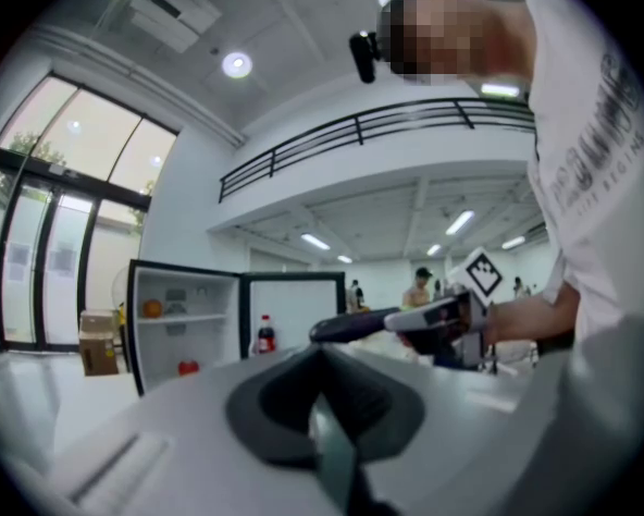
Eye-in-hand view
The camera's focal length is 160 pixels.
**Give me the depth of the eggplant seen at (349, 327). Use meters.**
0.222

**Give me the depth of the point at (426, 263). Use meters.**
5.792

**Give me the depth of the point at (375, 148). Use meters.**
1.769

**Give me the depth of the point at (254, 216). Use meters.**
2.644

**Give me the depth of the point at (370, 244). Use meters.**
4.975

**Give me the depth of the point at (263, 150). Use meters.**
2.956

